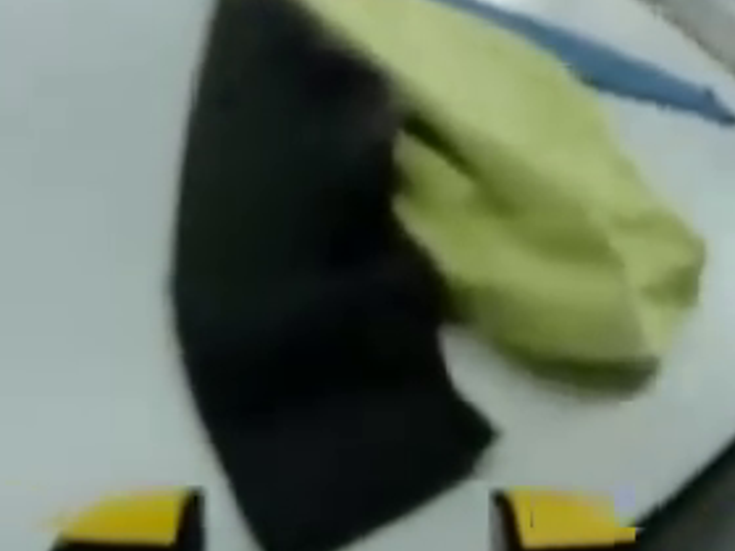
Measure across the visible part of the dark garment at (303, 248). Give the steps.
True size ≈ 8.9 cm
Edge pixels: (172, 287), (394, 222)
Size in the image = sqrt((394 - 172)^2 + (287 - 222)^2) = 231 px
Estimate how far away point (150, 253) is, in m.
0.201
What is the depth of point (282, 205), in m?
0.221
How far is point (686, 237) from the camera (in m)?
0.274
